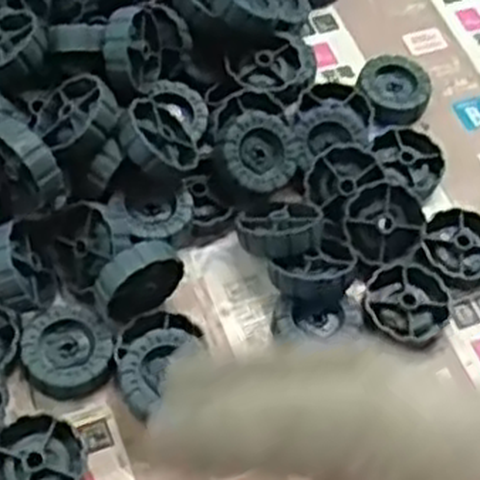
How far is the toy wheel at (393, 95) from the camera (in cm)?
47.5
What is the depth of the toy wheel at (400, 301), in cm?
40.9
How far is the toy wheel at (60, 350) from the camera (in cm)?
38.0
